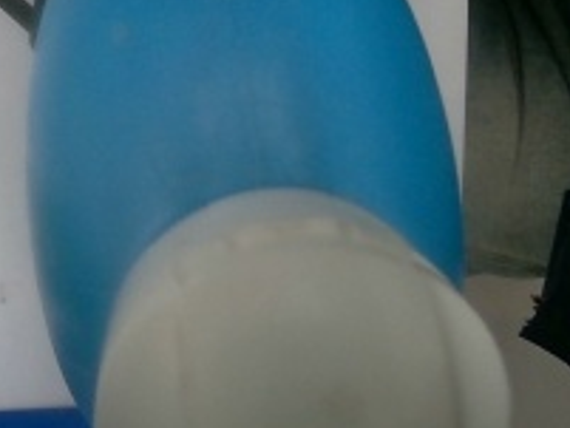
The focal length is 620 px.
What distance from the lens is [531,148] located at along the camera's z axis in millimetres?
409

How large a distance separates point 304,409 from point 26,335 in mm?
279

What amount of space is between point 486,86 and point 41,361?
31.3cm

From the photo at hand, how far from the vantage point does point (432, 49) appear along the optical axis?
28.4 cm

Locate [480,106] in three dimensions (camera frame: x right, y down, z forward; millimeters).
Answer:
(120, -68, 411)

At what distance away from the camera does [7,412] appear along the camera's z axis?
300 millimetres

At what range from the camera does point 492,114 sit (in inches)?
16.14

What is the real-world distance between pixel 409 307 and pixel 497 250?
1.349ft

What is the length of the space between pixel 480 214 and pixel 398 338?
389 mm

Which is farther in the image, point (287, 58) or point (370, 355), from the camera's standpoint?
point (287, 58)

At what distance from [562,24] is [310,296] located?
1.337 ft

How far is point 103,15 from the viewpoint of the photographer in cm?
8.0

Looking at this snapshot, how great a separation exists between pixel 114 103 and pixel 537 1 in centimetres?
39.1

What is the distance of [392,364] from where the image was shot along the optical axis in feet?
0.154

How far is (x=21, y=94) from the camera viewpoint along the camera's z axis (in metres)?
0.257

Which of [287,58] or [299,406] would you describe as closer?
[299,406]

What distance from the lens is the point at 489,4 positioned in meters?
0.428

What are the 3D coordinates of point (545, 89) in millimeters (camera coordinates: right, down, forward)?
(157, -77, 407)

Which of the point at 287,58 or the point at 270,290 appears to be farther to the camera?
the point at 287,58

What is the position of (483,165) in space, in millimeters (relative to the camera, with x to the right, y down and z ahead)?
(121, -31, 411)

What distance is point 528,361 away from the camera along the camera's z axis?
113.5 centimetres
